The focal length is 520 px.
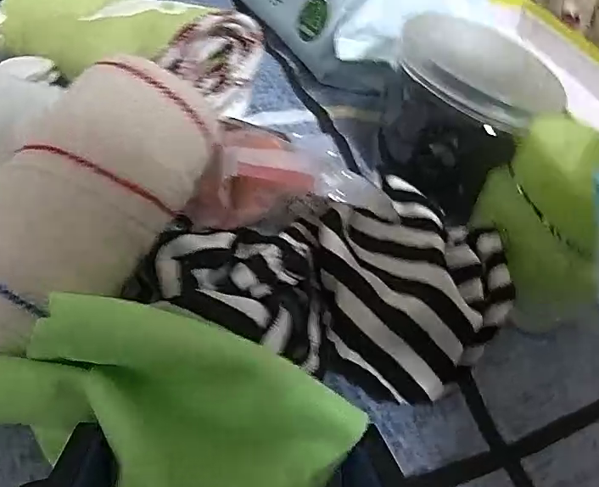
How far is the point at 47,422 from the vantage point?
104mm

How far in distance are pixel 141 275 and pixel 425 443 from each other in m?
0.09

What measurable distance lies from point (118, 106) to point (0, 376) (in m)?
0.07

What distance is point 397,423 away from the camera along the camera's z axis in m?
0.14

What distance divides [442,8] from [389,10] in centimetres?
3.1

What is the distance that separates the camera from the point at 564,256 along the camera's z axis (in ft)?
0.49

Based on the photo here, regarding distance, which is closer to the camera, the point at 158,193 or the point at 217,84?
the point at 158,193

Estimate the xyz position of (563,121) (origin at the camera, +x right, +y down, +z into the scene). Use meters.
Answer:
(0.091, -0.043, 0.159)

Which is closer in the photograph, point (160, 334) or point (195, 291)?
point (160, 334)

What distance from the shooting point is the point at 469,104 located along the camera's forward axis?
0.17 meters

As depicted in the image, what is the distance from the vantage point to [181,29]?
153mm

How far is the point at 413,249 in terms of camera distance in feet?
0.46

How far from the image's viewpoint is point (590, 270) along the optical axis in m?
0.15

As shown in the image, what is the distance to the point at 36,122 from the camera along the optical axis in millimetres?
119

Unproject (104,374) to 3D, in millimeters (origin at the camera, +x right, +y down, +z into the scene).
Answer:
(-42, 28, 105)

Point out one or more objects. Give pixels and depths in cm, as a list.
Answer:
- black-and-white striped cloth [353, 277]: 13.8 cm
- light green printed cloth [192, 439]: 10.3 cm

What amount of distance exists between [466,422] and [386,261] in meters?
0.05

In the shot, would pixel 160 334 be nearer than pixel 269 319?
Yes
